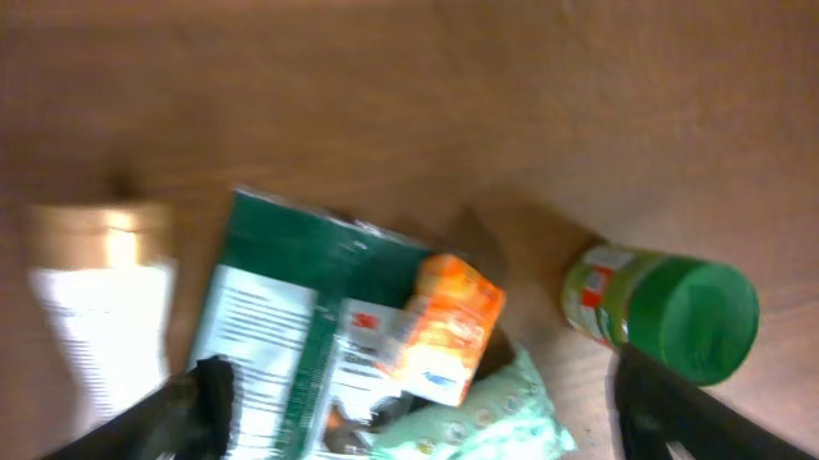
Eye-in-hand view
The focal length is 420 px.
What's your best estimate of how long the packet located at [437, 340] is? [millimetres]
77 millimetres
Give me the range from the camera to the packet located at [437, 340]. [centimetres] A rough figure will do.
23 centimetres
